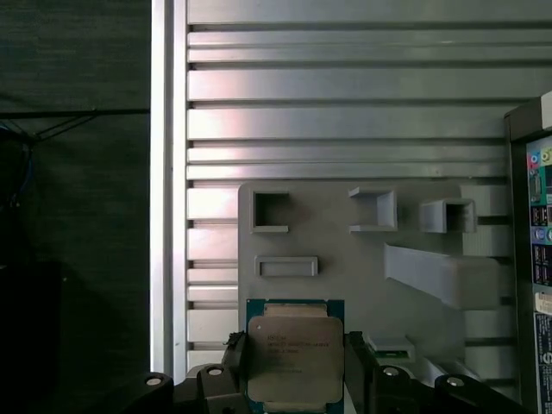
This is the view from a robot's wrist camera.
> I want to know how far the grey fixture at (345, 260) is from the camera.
about 13.0 inches
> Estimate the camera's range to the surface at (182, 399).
about 4.0 inches
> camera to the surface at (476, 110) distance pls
about 13.4 inches
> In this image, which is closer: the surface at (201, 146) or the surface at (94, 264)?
the surface at (201, 146)
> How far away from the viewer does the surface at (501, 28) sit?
about 13.5 inches
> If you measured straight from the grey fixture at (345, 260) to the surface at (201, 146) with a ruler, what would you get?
about 7.1 inches
